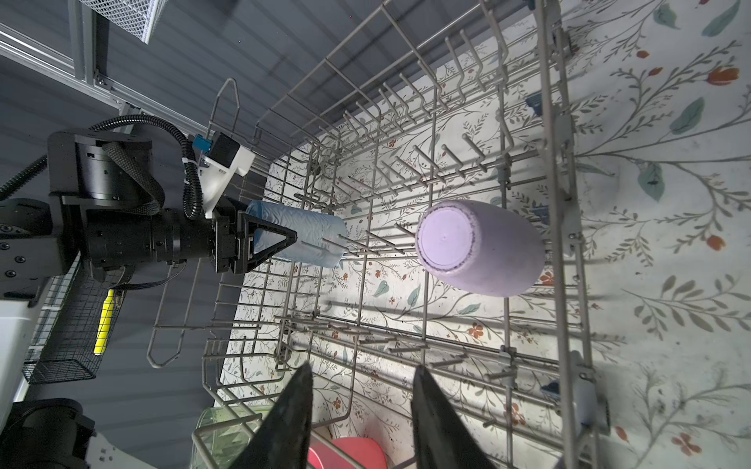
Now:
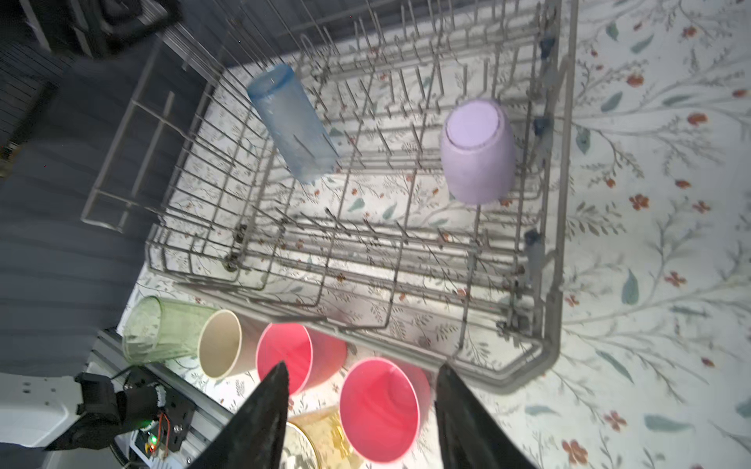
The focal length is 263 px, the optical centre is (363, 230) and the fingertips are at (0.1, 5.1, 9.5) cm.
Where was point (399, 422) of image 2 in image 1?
out of view
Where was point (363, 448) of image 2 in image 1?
out of view
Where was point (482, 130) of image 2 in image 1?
[456, 246]
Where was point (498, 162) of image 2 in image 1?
[489, 276]
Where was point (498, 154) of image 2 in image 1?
[483, 270]
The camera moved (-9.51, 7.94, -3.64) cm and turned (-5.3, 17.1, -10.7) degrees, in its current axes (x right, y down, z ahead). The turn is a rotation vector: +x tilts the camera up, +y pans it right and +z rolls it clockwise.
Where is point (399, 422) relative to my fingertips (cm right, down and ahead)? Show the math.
Match in image 1: out of view, so can't triangulate
Estimated depth ≈ 30.1 cm
Right of the camera ≈ 4.2 cm
Down from the camera ≈ 20.6 cm
Offset = (right, down, depth) − fingertips = (4.2, 20.6, 30.1) − (0.1, 5.1, 9.5) = (4.1, 15.5, 20.6) cm
Between the fingers? no
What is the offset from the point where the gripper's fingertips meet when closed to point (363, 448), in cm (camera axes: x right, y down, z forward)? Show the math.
Match in image 1: out of view, so can't triangulate
Estimated depth ≈ 23.8 cm
Right of the camera ≈ 0.0 cm
Down from the camera ≈ 18.5 cm
Offset = (right, down, depth) − fingertips = (0.0, 18.5, 23.8) − (0.1, 5.1, 9.5) = (-0.1, 13.4, 14.3) cm
Between the fingers? no
